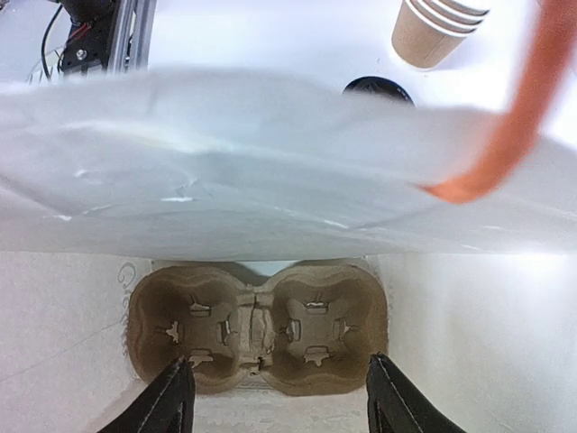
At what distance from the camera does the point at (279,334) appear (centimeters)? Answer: ~23.4 cm
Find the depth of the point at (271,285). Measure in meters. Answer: ~0.234 m
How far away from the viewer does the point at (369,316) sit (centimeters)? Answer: ~23.6 cm
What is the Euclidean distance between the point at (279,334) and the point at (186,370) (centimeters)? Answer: ~15.6 cm
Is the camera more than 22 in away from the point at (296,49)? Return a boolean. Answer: false
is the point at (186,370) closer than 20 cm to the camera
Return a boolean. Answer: true
